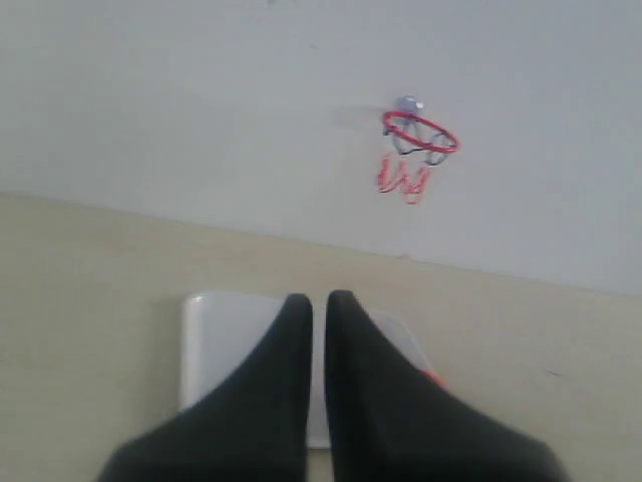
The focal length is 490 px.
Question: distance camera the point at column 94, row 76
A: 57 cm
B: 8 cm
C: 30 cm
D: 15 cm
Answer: A

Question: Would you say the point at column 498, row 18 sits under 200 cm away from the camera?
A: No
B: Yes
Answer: B

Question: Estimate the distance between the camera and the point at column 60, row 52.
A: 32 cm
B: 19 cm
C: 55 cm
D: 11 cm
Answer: C

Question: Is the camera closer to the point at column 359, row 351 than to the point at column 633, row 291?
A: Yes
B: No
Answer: A

